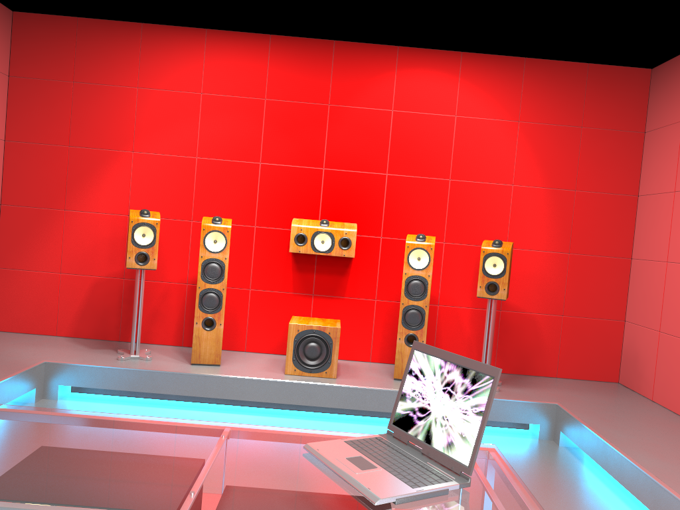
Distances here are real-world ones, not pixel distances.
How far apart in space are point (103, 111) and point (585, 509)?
4.22 meters

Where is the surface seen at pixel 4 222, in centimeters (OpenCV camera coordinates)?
(-264, -26, 462)

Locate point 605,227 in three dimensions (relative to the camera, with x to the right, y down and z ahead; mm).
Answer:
(2103, -218, 4668)

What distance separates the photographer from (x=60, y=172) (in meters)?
4.61

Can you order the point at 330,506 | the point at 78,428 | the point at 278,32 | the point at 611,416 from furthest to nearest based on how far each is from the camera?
1. the point at 278,32
2. the point at 611,416
3. the point at 78,428
4. the point at 330,506

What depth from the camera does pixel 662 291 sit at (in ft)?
13.8

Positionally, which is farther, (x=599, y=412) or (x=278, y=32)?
(x=278, y=32)

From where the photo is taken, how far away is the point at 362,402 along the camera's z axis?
3.91 m

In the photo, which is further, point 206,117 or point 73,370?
point 206,117

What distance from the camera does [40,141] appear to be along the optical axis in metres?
4.60

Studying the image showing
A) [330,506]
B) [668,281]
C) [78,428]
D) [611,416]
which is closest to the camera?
[330,506]

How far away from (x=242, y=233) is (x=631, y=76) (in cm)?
329

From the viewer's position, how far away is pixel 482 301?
468cm

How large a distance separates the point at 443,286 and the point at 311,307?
1062 mm

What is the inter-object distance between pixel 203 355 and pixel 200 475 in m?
2.87

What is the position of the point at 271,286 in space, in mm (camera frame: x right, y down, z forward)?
(-539, 250, 4661)

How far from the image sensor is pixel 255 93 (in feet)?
15.1

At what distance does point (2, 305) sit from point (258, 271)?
2.04 meters

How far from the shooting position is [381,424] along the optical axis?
3.96m

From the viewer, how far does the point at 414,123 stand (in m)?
4.62

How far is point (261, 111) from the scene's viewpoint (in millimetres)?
4607

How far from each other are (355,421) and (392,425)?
2.41m

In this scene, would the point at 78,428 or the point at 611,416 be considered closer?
the point at 78,428
